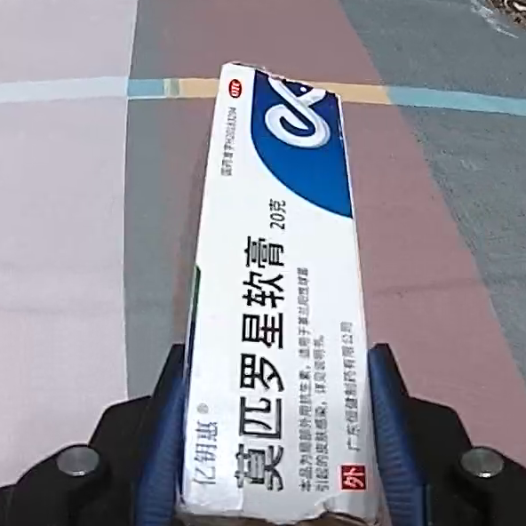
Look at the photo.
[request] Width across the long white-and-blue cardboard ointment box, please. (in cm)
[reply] approx. 3.9 centimeters
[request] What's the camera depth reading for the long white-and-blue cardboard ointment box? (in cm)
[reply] approx. 10.0 centimeters
